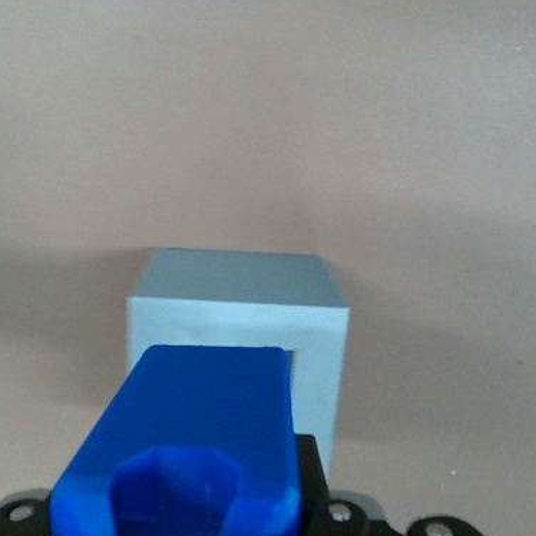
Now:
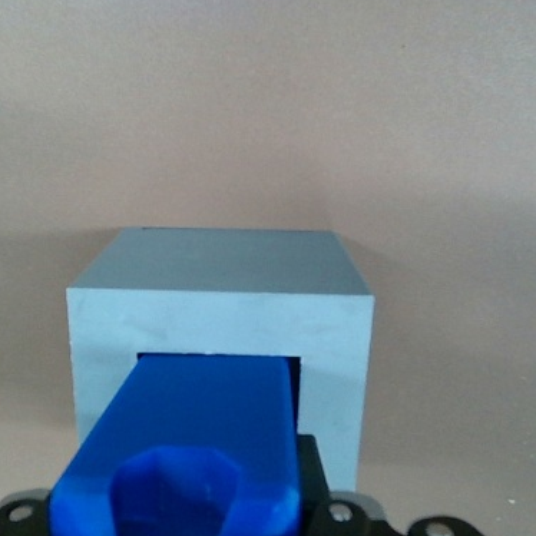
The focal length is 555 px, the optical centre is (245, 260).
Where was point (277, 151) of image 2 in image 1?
[275, 192]
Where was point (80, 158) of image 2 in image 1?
[120, 192]
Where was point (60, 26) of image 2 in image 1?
[110, 91]
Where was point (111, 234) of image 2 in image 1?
[141, 252]
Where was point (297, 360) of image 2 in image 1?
[291, 355]
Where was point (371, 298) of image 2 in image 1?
[348, 310]
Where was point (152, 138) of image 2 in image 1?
[178, 179]
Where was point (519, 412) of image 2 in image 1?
[460, 400]
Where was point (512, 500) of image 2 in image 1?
[454, 472]
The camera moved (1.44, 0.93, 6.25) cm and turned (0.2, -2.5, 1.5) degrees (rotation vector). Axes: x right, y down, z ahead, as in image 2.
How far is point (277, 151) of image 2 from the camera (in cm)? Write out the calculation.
Same point in image 1: (275, 192)
Lens distortion: small
With the camera's turn undone = (275, 192) rotated by (-0.2, 2.5, -1.5) degrees = (298, 193)
Parallax in y = 193 - 151 = 42 px
Pixels from centre = 193 - 260 = -67 px
Depth = (focal length * move down - pixels from centre * move ahead) / parallax = (555 * 0.93 - (-67) * 6.25) / 42 = (516.15 - (-418.75)) / 42 = 934.9 / 42 = 22.3 cm
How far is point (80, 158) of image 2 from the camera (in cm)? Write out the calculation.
Same point in image 1: (120, 192)
Lens distortion: small
With the camera's turn undone = (120, 192) rotated by (-0.2, 2.5, -1.5) degrees = (144, 198)
Parallax in x = 144 - 80 = 64 px
Pixels from centre = 144 - 245 = -101 px
Depth = (focal length * move right - pixels from centre * move ahead) / parallax = (555 * 1.44 - (-101) * 6.25) / 64 = (799.2 - (-631.25)) / 64 = 1430.45 / 64 = 22.4 cm
